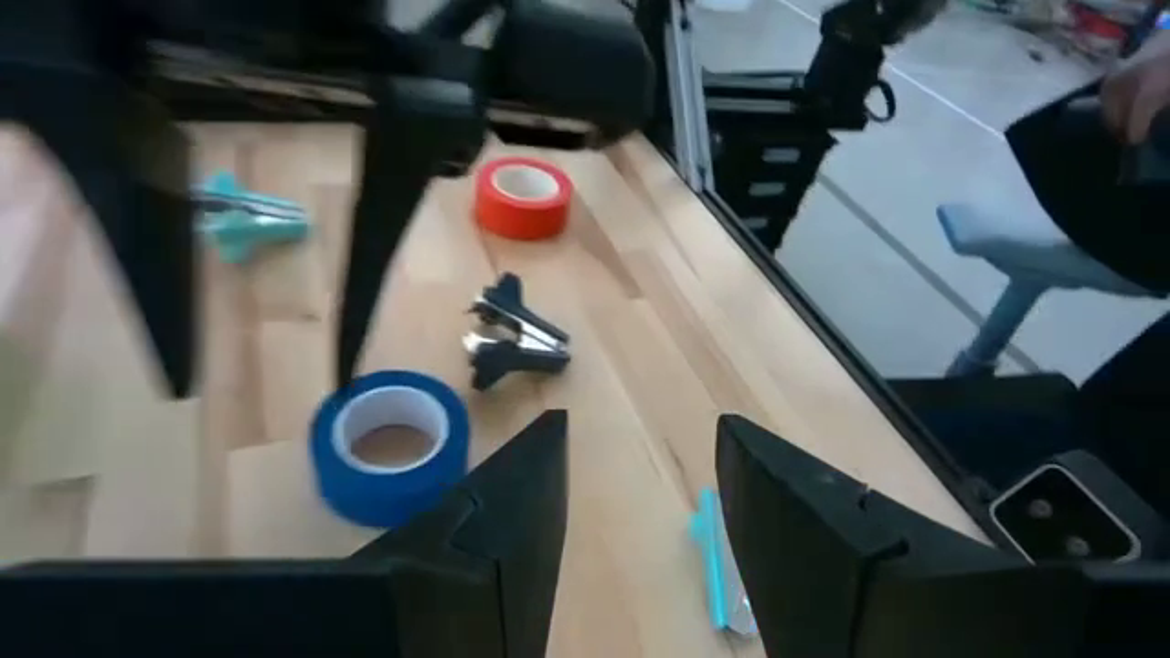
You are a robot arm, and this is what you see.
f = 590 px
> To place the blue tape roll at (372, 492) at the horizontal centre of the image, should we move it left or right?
right
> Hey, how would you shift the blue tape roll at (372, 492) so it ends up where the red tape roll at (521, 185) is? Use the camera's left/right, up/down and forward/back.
right: 3.4 cm, up: 15.6 cm, forward: 17.9 cm
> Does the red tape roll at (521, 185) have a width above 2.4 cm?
yes
